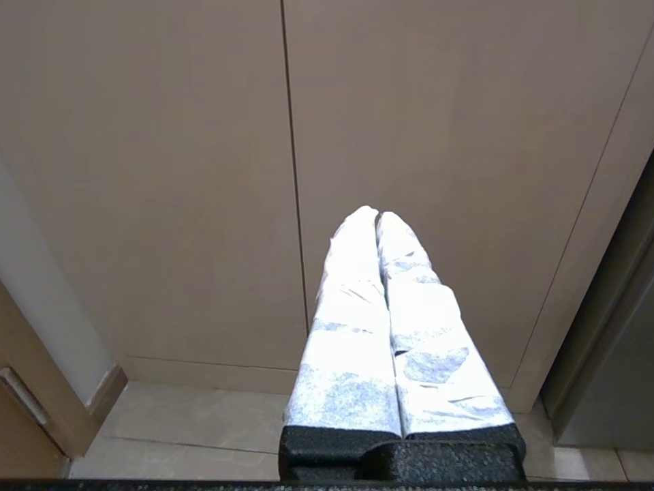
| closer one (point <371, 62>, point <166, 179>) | point <371, 62> |
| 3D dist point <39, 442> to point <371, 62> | 41 inches |
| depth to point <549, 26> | 21 inches |
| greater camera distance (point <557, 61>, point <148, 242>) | point <148, 242> |
